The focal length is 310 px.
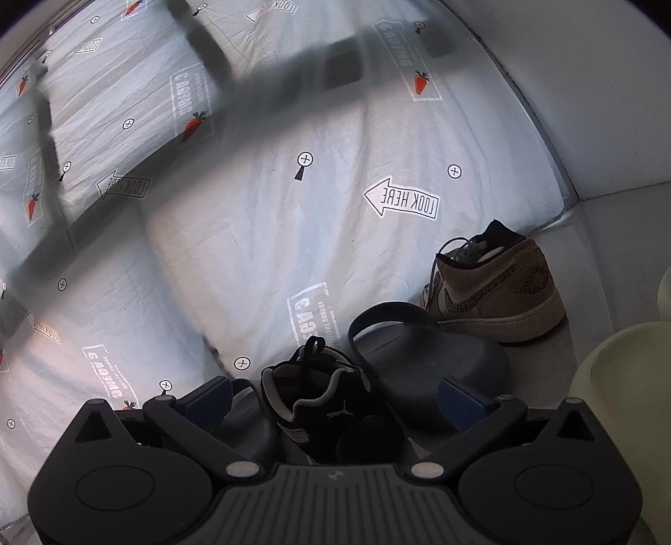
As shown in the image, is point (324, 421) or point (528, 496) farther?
point (324, 421)

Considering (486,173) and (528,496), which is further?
(486,173)

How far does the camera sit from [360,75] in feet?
1.59

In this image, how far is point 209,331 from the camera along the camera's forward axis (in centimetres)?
52.4

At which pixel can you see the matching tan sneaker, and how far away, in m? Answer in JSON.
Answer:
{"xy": [491, 289], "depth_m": 0.248}

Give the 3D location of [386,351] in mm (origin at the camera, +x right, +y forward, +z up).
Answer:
(54, 329, -48)

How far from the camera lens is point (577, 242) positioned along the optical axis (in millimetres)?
369

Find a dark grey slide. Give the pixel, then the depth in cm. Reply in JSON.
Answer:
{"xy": [424, 365], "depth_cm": 25.6}

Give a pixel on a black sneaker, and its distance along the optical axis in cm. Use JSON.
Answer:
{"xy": [331, 407], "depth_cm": 19.3}

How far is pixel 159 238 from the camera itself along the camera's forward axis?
0.49 meters

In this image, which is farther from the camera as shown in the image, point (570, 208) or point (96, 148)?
point (570, 208)

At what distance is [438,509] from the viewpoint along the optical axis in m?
0.04

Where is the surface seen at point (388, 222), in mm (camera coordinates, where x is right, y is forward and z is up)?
(92, 522, 143)

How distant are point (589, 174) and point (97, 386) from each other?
3.944 ft

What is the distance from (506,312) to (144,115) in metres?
0.72

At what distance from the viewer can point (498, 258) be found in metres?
0.24

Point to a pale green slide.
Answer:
(629, 377)

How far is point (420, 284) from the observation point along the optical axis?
0.54 m

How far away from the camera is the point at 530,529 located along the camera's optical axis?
0.113 feet

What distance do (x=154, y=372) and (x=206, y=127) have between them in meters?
0.48

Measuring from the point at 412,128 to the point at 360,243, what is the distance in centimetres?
24.2
